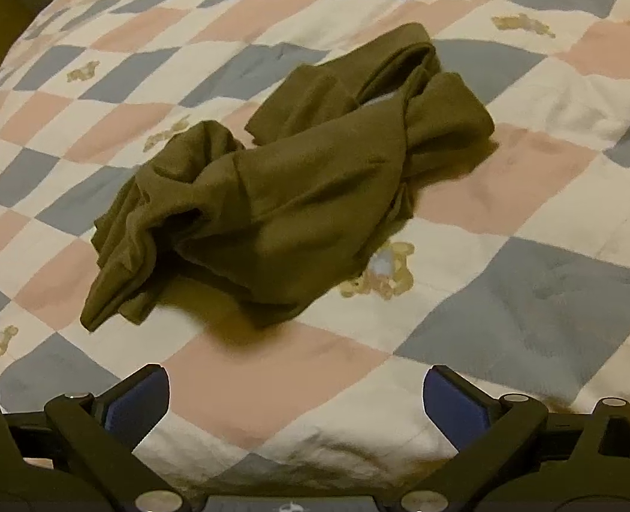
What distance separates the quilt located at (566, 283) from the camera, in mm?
305
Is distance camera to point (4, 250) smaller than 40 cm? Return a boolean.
False
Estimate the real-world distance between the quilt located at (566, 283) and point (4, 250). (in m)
0.742
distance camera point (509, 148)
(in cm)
37.7
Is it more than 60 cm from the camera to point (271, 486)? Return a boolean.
False
